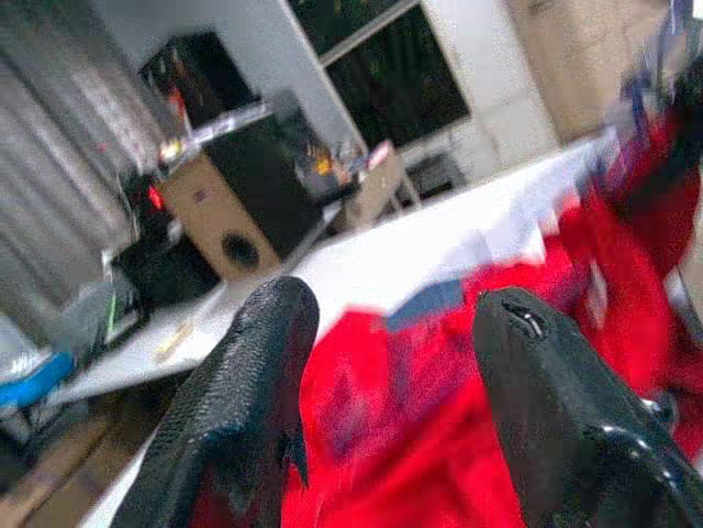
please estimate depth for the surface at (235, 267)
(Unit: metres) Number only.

1.196

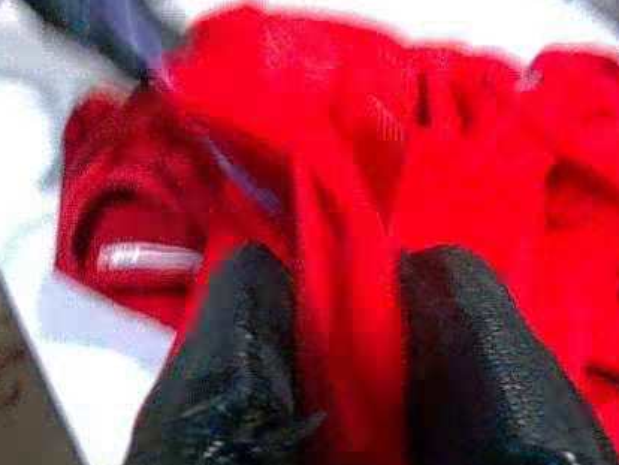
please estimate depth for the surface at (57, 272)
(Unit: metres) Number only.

0.251

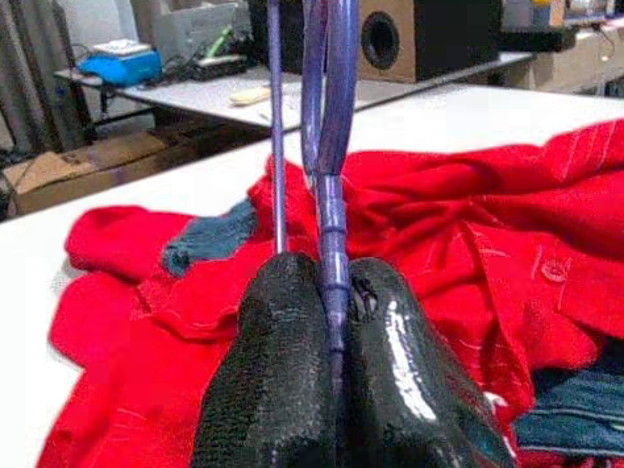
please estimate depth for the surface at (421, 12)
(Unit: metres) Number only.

1.015

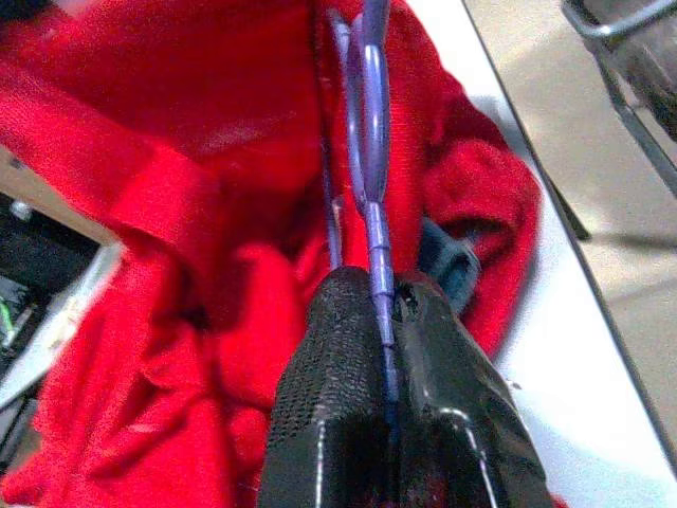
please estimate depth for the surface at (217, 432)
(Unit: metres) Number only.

0.153

